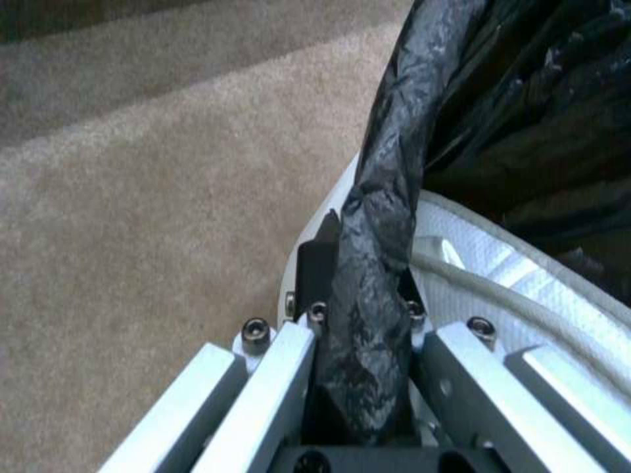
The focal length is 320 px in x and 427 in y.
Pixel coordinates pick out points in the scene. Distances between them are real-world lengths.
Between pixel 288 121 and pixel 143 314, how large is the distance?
0.974 ft

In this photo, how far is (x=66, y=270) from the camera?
14.40 inches

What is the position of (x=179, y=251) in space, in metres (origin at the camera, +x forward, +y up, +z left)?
(0.406, -0.017, 0.170)

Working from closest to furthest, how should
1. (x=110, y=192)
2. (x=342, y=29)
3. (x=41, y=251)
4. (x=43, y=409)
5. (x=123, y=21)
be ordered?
1. (x=43, y=409)
2. (x=41, y=251)
3. (x=110, y=192)
4. (x=123, y=21)
5. (x=342, y=29)

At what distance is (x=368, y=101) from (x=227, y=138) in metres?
0.258

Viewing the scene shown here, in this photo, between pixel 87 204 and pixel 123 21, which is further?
pixel 123 21

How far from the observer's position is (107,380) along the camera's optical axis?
0.342 metres

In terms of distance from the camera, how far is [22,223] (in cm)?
37.0

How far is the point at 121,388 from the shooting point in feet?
1.126

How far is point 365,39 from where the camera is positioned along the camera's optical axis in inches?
24.71

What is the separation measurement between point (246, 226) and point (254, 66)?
0.730 ft

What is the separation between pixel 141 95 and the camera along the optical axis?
1.518ft

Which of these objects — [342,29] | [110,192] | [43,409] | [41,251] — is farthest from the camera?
[342,29]

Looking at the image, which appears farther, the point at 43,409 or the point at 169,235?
the point at 169,235

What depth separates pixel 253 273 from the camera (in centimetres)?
42.2

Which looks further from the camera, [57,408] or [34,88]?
[34,88]

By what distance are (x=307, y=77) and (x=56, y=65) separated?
1.199 ft

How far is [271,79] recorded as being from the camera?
1.757ft

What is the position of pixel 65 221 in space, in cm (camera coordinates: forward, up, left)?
(38.2, 1.1, 29.7)

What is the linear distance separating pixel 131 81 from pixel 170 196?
15.4 centimetres

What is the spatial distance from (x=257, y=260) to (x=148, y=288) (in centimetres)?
13.4

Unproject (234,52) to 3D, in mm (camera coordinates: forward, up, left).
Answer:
(533, 225, 132)

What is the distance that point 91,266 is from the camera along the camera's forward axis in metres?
0.374
